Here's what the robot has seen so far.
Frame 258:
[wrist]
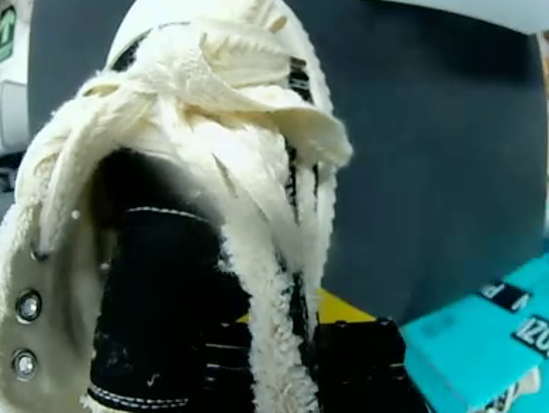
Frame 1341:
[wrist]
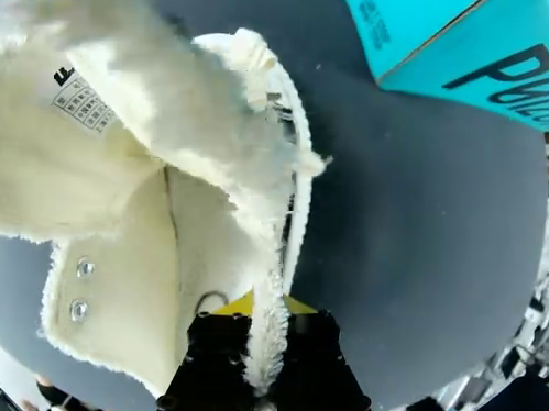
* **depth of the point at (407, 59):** 0.103 m.
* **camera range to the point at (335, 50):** 0.148 m.
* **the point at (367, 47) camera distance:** 0.139 m.
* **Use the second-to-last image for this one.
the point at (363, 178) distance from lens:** 0.286 m.
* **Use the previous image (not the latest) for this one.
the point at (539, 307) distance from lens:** 0.254 m.
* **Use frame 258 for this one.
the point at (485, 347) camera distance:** 0.245 m.
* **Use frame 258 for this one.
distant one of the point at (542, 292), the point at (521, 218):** The point at (521, 218).
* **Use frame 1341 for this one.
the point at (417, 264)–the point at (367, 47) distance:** 0.178 m.
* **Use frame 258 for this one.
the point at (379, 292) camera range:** 0.316 m.
